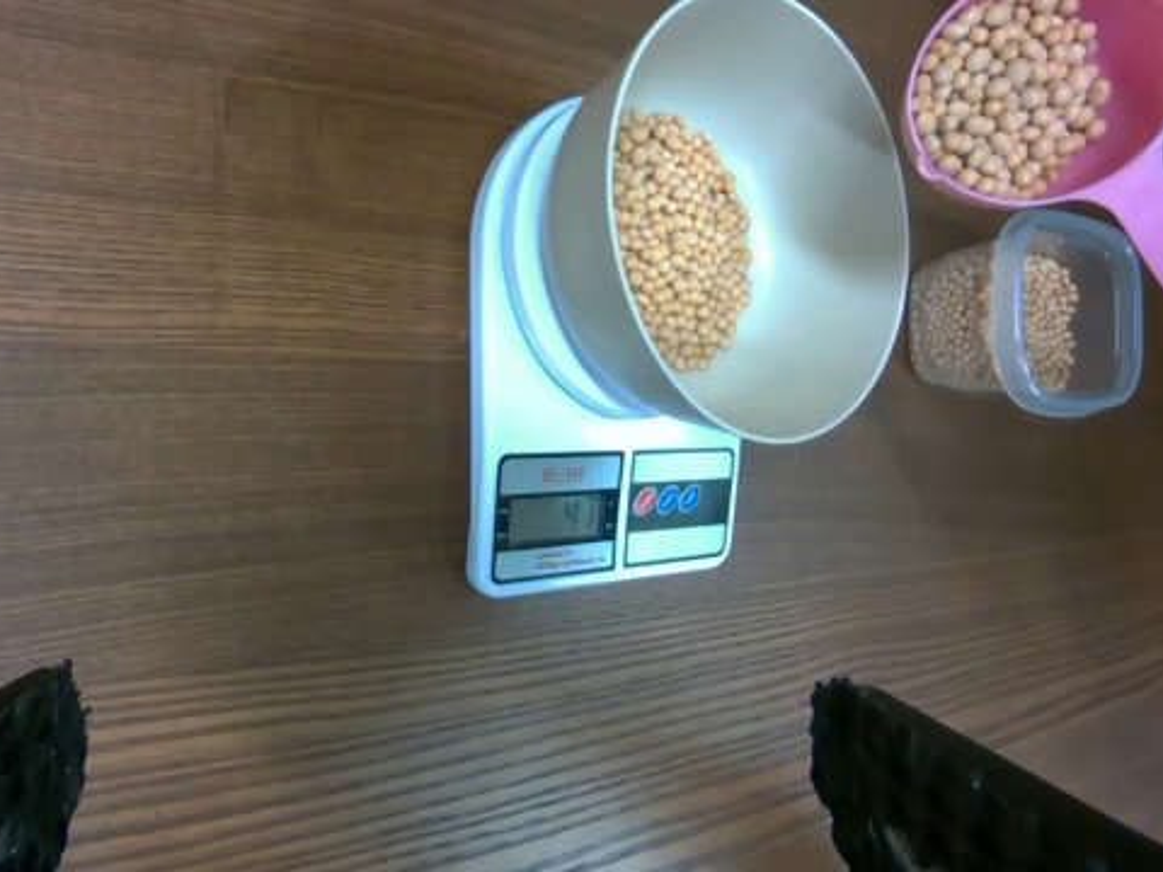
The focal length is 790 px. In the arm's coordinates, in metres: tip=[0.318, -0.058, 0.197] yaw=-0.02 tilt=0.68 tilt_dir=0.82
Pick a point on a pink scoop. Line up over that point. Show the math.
Pink scoop: at (1113, 178)
Spot straight below the gripper: (183, 545)
Offset right in the picture ≈ 0.233 m
Offset up in the picture ≈ 0.117 m
Picture right, in the arm's axes = (cos(yaw), sin(yaw)) = (cos(-0.02), sin(-0.02)) = (1.000, -0.020)
Picture up, in the arm's axes = (-sin(yaw), cos(yaw)) = (0.020, 1.000)
Move = offset right × picture right + offset up × picture up = 0.233 × (1.000, -0.020) + 0.117 × (0.020, 1.000) = (0.235, 0.112) m
Goal = tip + move = (0.318, -0.058) + (0.235, 0.112) = (0.553, 0.054) m
Distance to move = √(0.235² + 0.112²) = 0.260 m
Lined up already (within 0.02 m)? 0.260 ≥ 0.02, so no
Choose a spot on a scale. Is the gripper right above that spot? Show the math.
Scale: at (602, 480)
Spot straight below the gripper: (183, 545)
Offset right in the picture ≈ 0.176 m
Offset up in the picture ≈ 0.023 m
Picture right, in the arm's axes = (cos(yaw), sin(yaw)) = (cos(-0.02), sin(-0.02)) = (1.000, -0.020)
Picture up, in the arm's axes = (-sin(yaw), cos(yaw)) = (0.020, 1.000)
Move = offset right × picture right + offset up × picture up = 0.176 × (1.000, -0.020) + 0.023 × (0.020, 1.000) = (0.176, 0.019) m
Goal = tip + move = (0.318, -0.058) + (0.176, 0.019) = (0.494, -0.039) m
Distance to move = √(0.176² + 0.019²) = 0.177 m
Lined up (within 0.02 m)? 0.177 ≥ 0.02, so no
